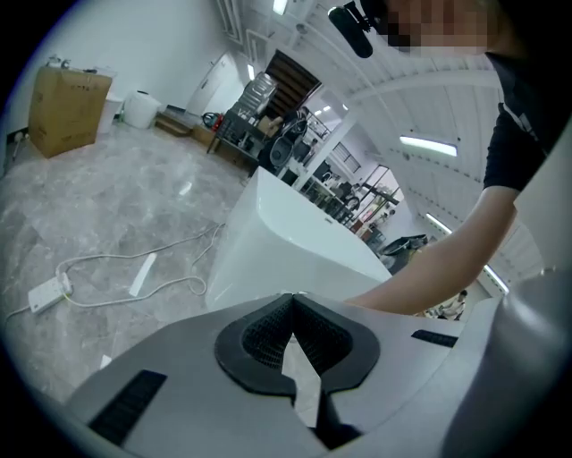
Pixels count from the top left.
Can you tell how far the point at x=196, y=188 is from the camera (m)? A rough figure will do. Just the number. 1.16
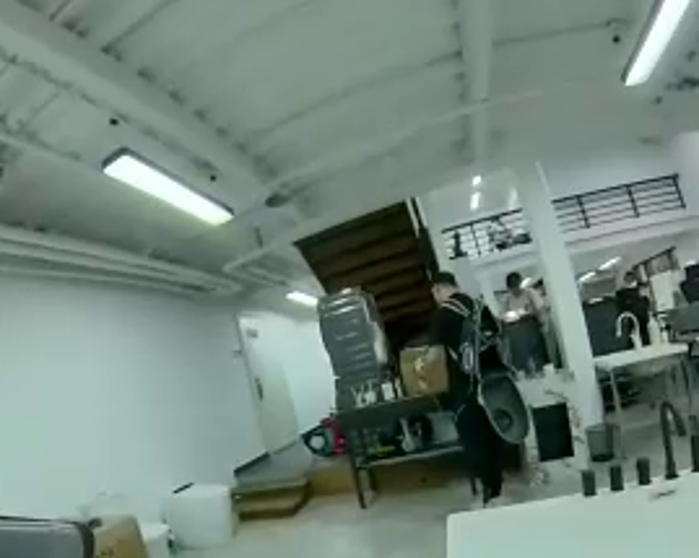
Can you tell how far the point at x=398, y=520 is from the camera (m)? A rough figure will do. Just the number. 2.53
